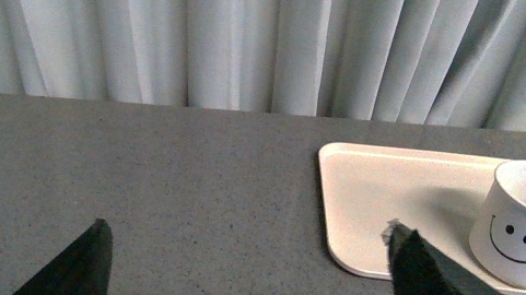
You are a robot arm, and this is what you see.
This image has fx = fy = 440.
Left or right of the gripper: the mug?
Answer:
The lateral correction needed for the mug is to the right.
Tell me the along-axis distance from the gripper's tips to the mug.
Answer:
The axial distance from the jaws to the mug is 207 mm.
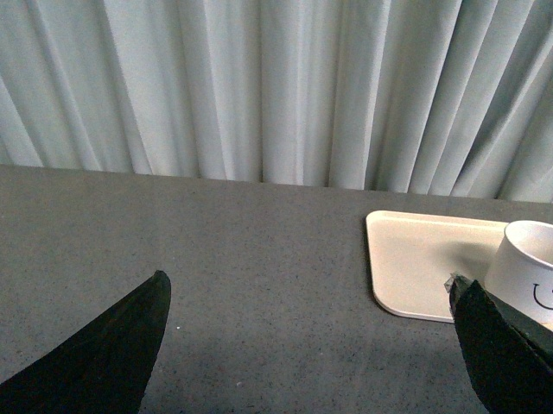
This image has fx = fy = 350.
Left or right of the gripper: the mug?
Answer:
The lateral correction needed for the mug is to the right.
Tell me the along-axis distance from the gripper's tips to the mug.
Answer:
The axial distance from the jaws to the mug is 208 mm.
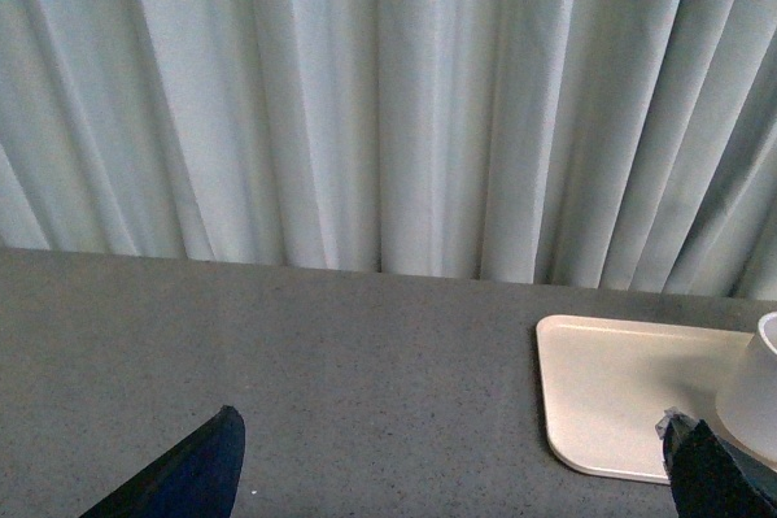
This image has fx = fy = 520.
Left or right of the gripper: the mug?
Answer:
The lateral correction needed for the mug is to the right.
Tell me the along-axis distance from the gripper's tips to the mug.
Answer:
The axial distance from the jaws to the mug is 214 mm.
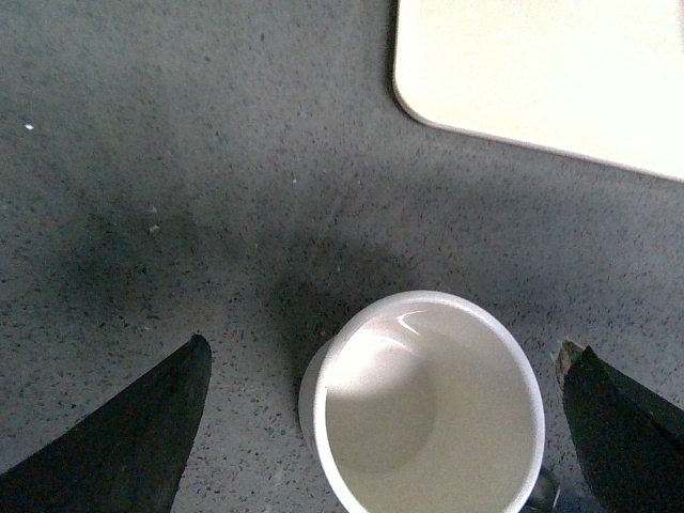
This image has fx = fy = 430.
Left or right of the gripper: the mug?
Answer:
The lateral correction needed for the mug is to the right.
Tell me the along-axis distance from the gripper's tips to the mug.
Answer:
The axial distance from the jaws to the mug is 91 mm.
